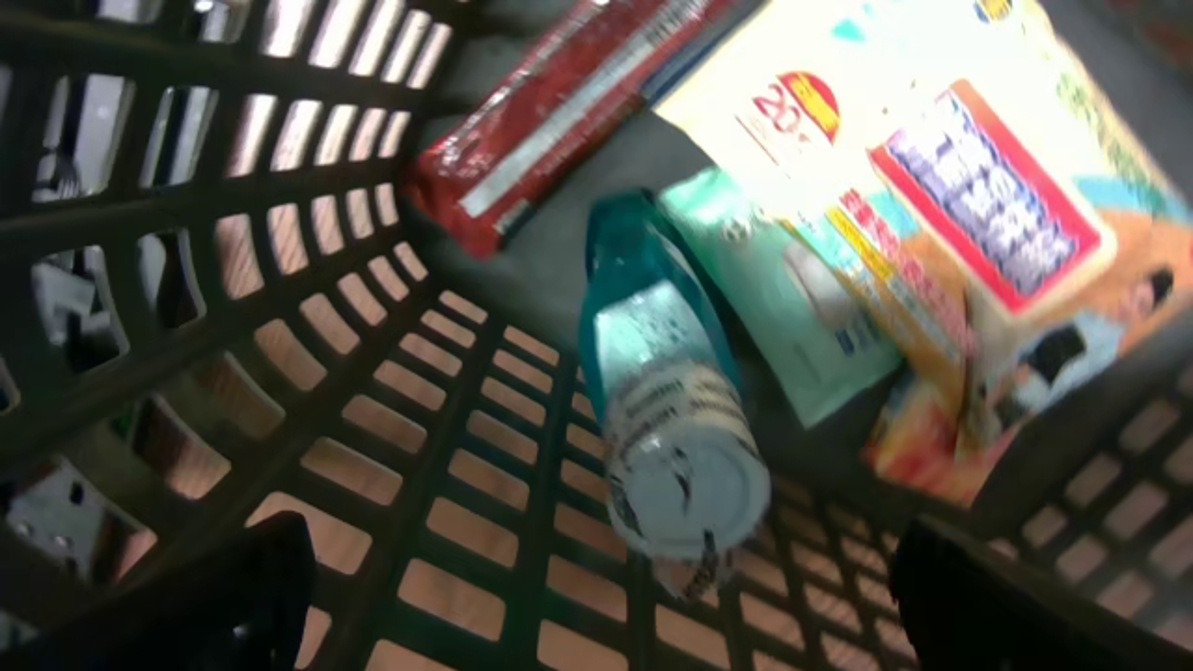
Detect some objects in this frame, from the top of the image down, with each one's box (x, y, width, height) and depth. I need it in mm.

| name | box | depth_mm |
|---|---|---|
| red snack wrapper | [406, 0, 328, 257] | 237 |
| colorful snack bag | [658, 0, 535, 503] | 223 |
| black plastic basket | [0, 0, 1193, 669] | 154 |
| light green packet | [658, 168, 242, 259] | 264 |
| teal plastic bottle | [578, 192, 192, 373] | 115 |

